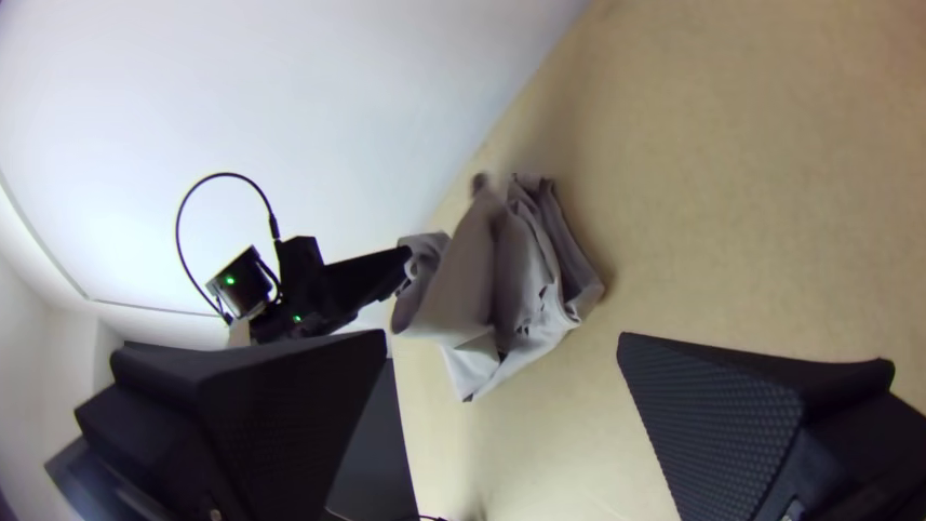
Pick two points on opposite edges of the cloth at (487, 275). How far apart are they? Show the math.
Actual span ≈ 16.6 cm
Edge pixels: (454, 235), (548, 351)
Apparent span = sqrt((548 - 454)^2 + (351 - 235)^2) = 149 px
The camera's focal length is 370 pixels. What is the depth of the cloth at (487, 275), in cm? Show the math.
Depth = focal length * actual span / apparent span = 370 * 16.6 / 149 = 41.2 cm
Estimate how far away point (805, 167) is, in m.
0.186
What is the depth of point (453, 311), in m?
0.403
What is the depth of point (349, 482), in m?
1.374
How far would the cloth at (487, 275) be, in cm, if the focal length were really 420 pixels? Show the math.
Depth = focal length * actual span / apparent span = 420 * 16.6 / 149 = 46.8 cm
